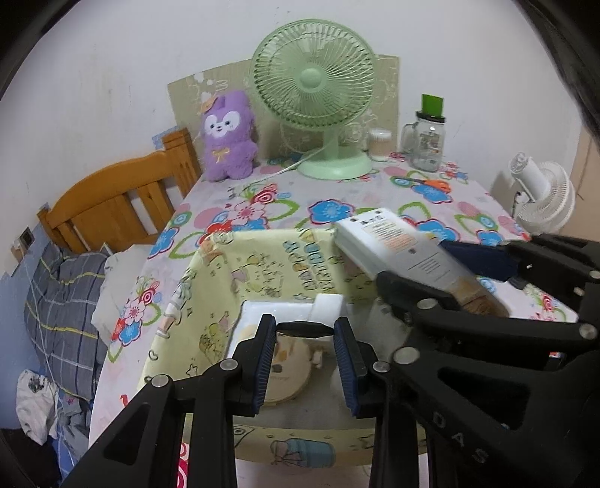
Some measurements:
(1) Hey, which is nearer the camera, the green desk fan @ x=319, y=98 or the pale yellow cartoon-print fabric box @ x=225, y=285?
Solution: The pale yellow cartoon-print fabric box.
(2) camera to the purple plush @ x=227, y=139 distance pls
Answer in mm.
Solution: Approx. 449 millimeters.
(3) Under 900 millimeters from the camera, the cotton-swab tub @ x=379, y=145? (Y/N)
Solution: Y.
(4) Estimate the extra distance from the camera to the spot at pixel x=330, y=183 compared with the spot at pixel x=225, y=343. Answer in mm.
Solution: Approx. 243 millimeters.
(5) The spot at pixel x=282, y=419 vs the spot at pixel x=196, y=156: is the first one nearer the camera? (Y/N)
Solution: Y.
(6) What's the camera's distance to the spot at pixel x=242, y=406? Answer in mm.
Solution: Approx. 62 millimeters.
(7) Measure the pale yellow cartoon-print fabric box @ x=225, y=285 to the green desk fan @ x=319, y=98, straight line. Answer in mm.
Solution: Approx. 322 millimeters.
